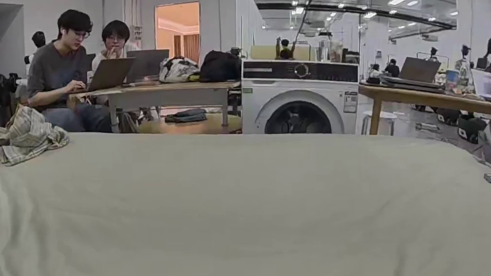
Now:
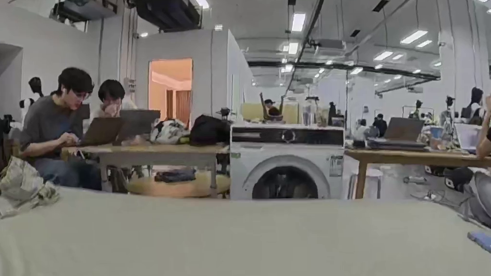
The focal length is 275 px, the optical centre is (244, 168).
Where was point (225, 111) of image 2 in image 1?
[235, 51]
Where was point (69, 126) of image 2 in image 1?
[73, 71]
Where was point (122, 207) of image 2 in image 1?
[133, 150]
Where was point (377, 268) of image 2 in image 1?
[395, 199]
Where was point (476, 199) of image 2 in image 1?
[490, 146]
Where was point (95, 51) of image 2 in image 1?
[98, 0]
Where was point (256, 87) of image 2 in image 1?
[266, 31]
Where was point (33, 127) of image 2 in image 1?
[37, 74]
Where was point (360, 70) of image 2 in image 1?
[373, 15]
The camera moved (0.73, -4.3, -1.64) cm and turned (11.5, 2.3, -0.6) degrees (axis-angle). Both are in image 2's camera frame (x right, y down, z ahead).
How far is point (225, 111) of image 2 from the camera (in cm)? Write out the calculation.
Same point in image 1: (235, 51)
Lens distortion: too large to triangulate
Depth by eye ≈ 273.2 cm
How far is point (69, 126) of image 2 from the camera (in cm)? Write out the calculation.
Same point in image 1: (73, 71)
Lens distortion: too large to triangulate
Depth by eye ≈ 171.4 cm
